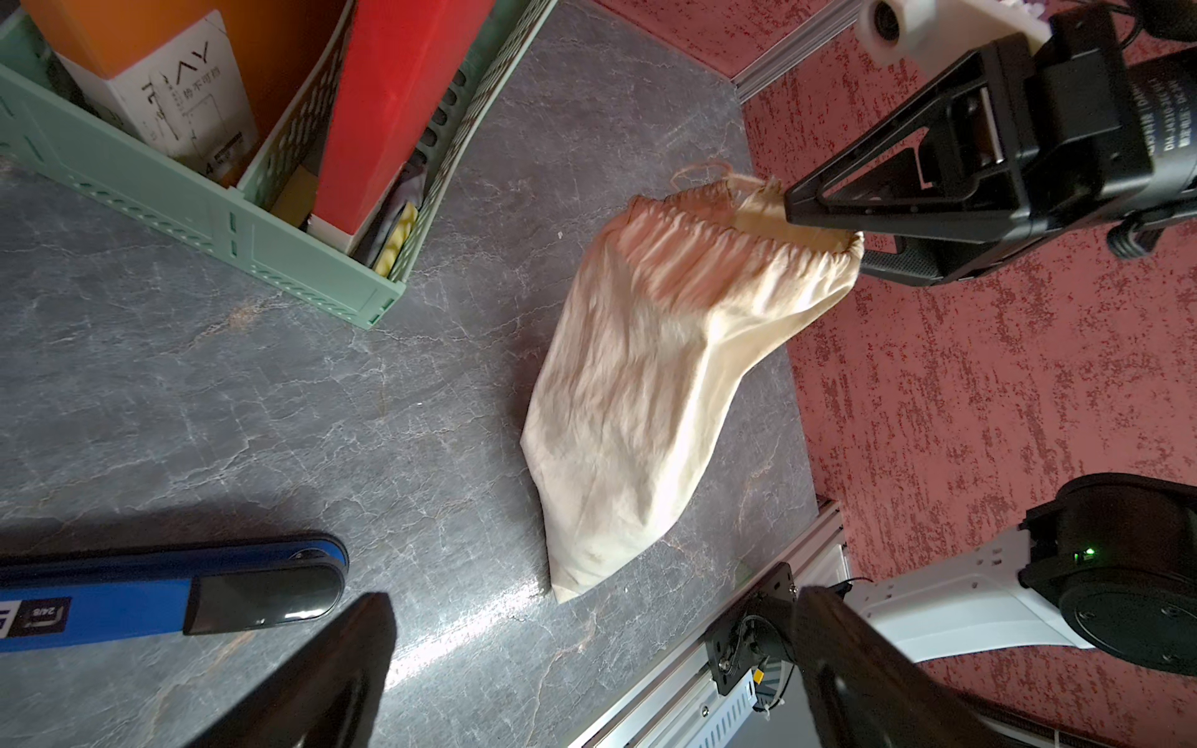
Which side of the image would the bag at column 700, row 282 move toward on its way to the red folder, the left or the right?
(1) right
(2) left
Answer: (2)
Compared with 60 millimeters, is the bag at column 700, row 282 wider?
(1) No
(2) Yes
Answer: (2)
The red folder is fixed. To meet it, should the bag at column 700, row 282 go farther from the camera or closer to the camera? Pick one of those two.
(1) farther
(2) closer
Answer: (2)
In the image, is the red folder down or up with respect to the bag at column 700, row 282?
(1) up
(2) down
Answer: (1)
